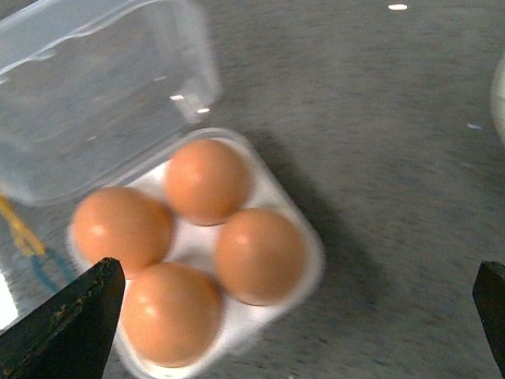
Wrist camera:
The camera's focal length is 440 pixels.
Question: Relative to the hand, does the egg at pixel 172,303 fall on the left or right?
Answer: Left.

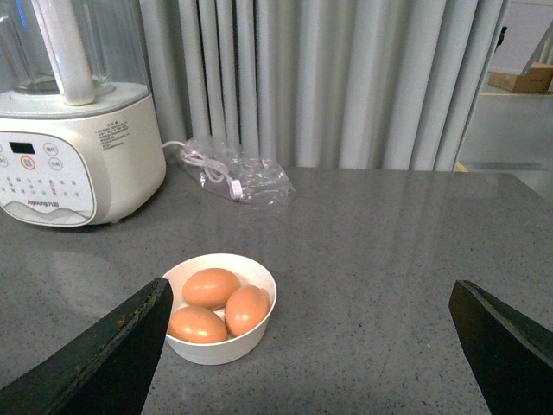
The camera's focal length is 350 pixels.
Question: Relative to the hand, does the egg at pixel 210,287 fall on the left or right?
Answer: Left.

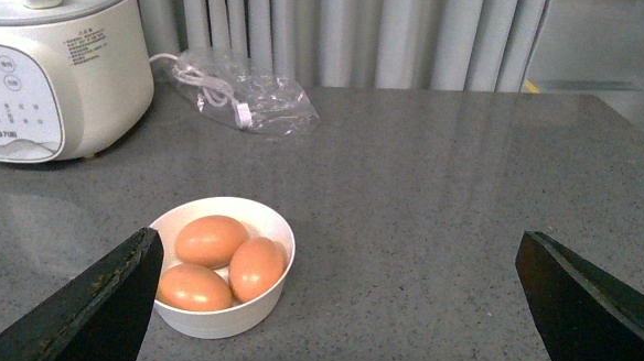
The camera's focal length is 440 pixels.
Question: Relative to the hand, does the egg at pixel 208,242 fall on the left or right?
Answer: Left.

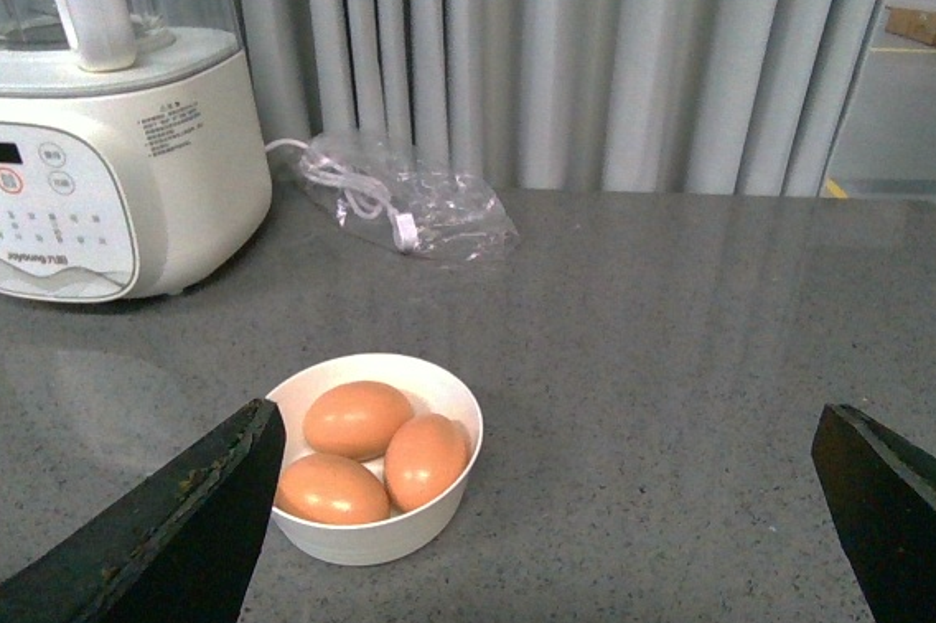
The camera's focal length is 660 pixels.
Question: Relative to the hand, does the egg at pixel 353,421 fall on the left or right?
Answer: Left.

